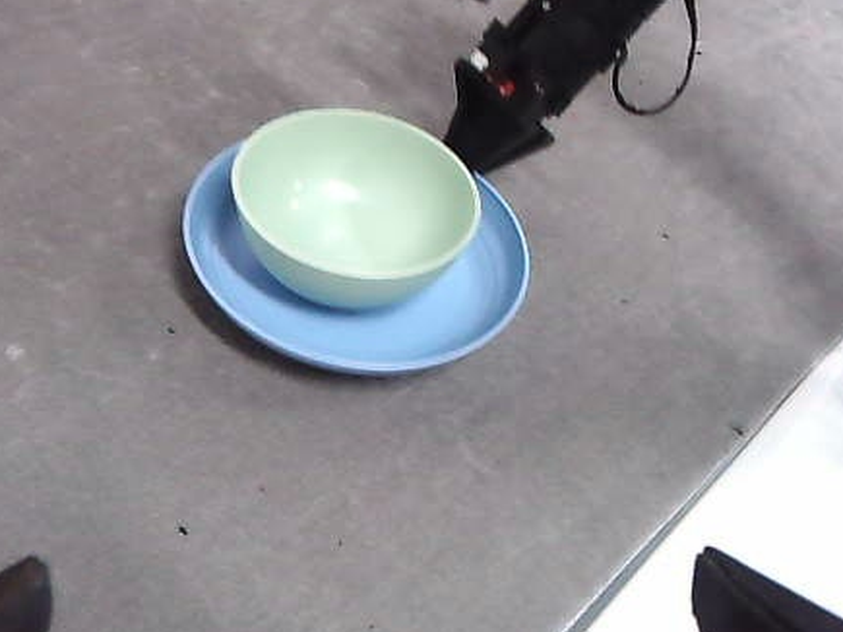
1. So how far away from us is the plate near <487, 287> in this picture?
52.8 centimeters.
2. right shift needed to reach the bowl near <355, 208>?
No.
3. Does the end effector need a leftward or rightward shift to align with the plate near <487, 287>?
Right.
4. How far back from the lens is the bowl near <355, 208>?
54.2 centimeters.
